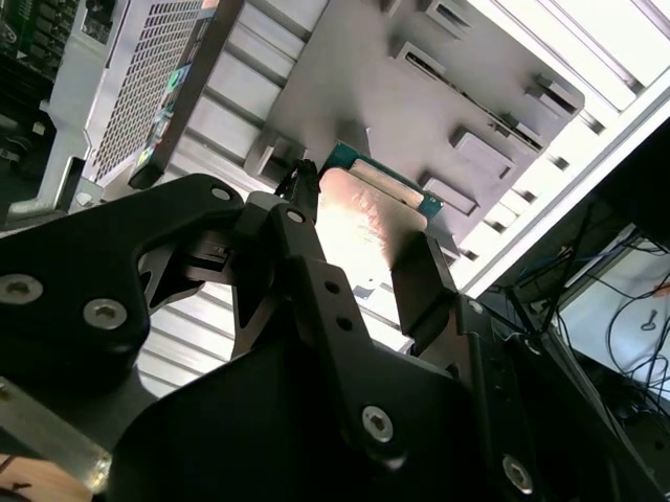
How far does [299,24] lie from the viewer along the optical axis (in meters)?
0.314

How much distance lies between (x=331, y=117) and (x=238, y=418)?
31.4cm

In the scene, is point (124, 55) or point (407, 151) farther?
point (407, 151)

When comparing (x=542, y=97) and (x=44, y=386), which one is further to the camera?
(x=542, y=97)

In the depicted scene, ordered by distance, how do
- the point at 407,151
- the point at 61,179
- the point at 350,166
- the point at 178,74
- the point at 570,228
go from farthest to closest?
the point at 570,228, the point at 407,151, the point at 178,74, the point at 61,179, the point at 350,166

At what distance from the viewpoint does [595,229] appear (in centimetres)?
134.0

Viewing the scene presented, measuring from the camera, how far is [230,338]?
49.1cm

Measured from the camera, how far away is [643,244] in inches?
47.84

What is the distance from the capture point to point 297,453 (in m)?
0.062

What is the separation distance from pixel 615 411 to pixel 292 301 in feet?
7.092

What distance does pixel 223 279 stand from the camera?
111 millimetres

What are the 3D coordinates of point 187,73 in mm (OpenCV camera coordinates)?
(-112, -134, 317)

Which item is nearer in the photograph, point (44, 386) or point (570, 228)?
point (44, 386)

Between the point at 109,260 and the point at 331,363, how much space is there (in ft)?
0.146

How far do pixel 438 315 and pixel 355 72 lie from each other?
25.4cm

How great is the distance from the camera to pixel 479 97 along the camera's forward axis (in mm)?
336

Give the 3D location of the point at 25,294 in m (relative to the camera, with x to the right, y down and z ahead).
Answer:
(-0.047, 0.007, 0.063)

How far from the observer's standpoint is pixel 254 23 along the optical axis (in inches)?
12.36

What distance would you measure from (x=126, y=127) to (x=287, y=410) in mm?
235

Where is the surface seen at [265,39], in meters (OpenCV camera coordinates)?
(-0.053, -0.162, 0.320)

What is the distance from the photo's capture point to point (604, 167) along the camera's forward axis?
37.4 centimetres

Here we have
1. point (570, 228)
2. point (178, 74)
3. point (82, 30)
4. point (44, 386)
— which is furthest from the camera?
point (570, 228)

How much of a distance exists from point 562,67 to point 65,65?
0.341 m
